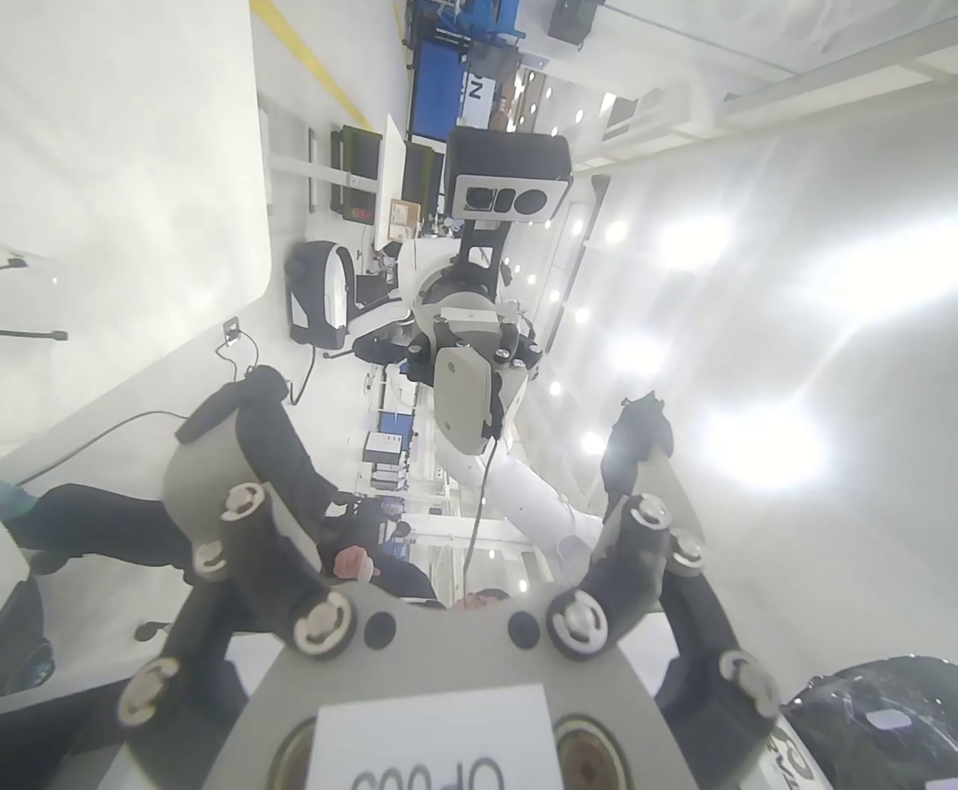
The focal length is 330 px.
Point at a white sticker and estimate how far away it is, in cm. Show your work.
Pixel: (434, 733)
Endpoints: (313, 737), (553, 737)
Size in pixels = 553 - 313 = 240 px
True size ≈ 3.4 cm
Depth = focal length × true size / size in pixels = 330 × 3.4 / 240 = 4.7 cm
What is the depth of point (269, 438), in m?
0.086
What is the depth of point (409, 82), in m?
4.855
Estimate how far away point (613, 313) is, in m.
5.091
